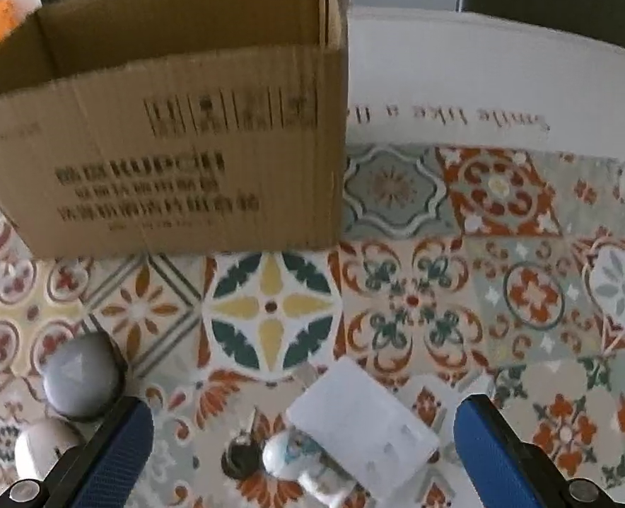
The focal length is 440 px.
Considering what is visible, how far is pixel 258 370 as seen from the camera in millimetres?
250

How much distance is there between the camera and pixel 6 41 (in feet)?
0.739

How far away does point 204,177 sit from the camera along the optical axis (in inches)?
8.91

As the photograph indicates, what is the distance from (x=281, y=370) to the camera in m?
0.249

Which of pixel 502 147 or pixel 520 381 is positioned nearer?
pixel 520 381

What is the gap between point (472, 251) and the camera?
29.5cm

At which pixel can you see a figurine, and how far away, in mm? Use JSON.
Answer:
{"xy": [305, 463], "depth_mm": 198}

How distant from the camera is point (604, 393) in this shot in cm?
23.2

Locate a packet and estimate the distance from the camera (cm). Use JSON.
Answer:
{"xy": [365, 428], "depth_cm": 21.3}

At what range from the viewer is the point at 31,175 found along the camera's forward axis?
20.9cm

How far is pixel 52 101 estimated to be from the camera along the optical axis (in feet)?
0.565

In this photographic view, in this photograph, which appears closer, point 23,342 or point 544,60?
point 23,342

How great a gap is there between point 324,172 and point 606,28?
2.126 ft

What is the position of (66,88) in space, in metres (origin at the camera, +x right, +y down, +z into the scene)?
(-0.112, -0.079, 0.168)

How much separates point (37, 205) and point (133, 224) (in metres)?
0.066

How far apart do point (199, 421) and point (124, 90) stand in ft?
0.594

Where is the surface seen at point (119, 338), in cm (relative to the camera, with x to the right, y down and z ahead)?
(-12.6, 5.4, 26.0)

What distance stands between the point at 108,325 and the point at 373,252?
186 millimetres

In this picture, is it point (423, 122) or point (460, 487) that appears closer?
point (460, 487)
